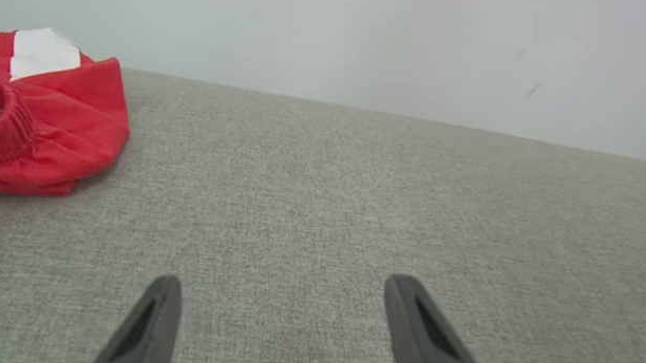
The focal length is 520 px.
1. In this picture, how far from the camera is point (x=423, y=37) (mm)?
Depth: 520 millimetres.
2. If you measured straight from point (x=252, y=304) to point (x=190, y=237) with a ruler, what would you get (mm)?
roughly 39 millimetres
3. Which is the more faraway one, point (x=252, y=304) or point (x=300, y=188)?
That's point (x=300, y=188).
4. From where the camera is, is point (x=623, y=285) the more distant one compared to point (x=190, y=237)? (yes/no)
Yes
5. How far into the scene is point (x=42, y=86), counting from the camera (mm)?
It's about 224 millimetres away.
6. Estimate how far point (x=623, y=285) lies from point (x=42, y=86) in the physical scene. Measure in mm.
Around 264 millimetres, point to point.
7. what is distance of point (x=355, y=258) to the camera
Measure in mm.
Point (x=355, y=258) sits about 194 millimetres away.
